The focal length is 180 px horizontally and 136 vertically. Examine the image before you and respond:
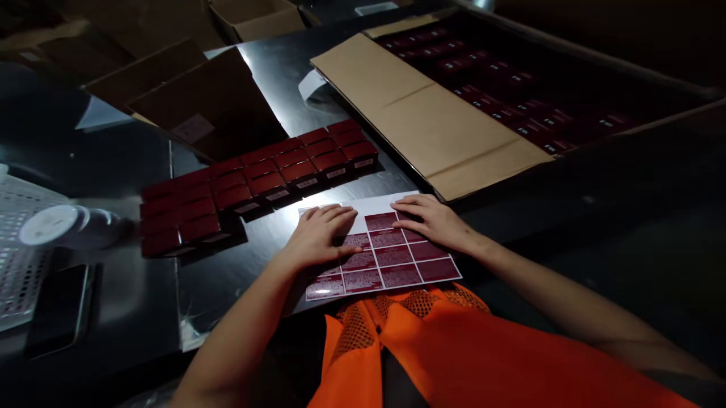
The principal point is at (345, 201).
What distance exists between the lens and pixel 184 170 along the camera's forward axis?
1.421 ft

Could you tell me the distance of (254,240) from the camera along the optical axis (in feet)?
1.113

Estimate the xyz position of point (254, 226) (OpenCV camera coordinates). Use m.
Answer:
(-0.181, 0.067, 0.355)

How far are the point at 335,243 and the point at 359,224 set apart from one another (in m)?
0.063

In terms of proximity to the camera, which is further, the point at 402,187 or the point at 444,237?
the point at 402,187

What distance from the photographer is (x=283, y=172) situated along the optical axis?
0.331 m

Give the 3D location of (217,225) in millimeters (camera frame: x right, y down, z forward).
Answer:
(-212, 54, 295)

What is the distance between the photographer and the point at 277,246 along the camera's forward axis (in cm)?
32.9

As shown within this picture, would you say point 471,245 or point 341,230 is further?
point 341,230

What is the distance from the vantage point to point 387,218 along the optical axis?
335 millimetres

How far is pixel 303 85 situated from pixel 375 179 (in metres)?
0.413

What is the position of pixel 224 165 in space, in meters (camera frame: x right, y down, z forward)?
(-0.240, -0.091, 0.352)

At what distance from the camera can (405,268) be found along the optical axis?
0.295 m

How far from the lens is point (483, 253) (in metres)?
0.244

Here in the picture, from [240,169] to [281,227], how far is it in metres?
0.169

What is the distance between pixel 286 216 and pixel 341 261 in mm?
155

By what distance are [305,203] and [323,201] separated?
0.120ft

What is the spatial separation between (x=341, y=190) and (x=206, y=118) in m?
0.300

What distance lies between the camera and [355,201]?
14.17 inches

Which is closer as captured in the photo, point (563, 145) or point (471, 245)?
point (471, 245)

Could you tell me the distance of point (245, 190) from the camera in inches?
12.58
